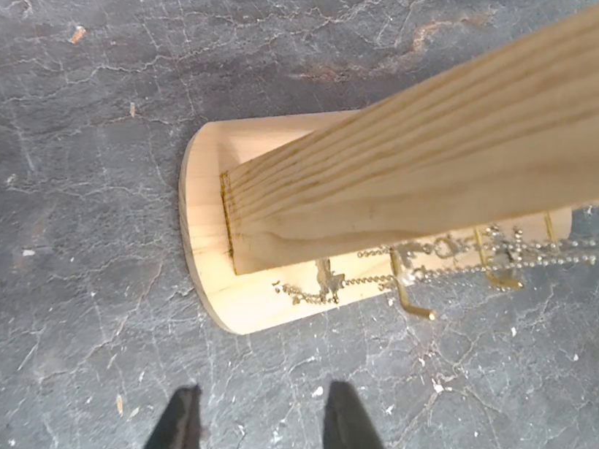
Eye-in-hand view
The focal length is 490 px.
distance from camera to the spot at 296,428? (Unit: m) 0.232m
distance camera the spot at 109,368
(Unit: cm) 19.6cm
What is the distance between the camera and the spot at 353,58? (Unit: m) 0.273m
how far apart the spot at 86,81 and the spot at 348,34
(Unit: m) 0.149m
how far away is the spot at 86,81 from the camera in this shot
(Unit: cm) 20.0cm
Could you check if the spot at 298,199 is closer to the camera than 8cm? No
